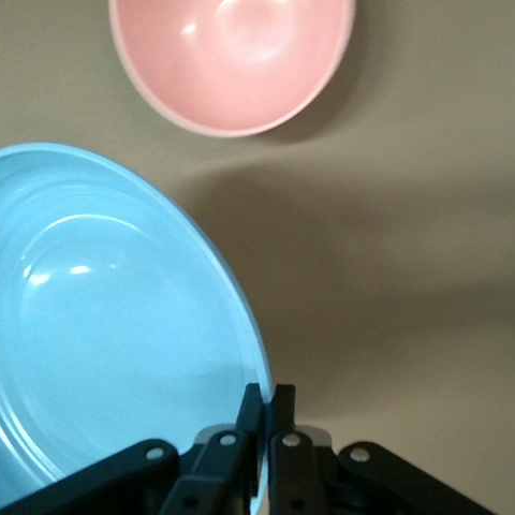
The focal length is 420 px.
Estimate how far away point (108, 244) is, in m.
0.18
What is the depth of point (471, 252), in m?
0.28
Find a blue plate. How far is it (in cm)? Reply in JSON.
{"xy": [105, 329], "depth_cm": 18.3}
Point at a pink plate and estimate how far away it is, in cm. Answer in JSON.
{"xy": [229, 69], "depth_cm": 26.8}
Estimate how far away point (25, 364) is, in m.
0.19
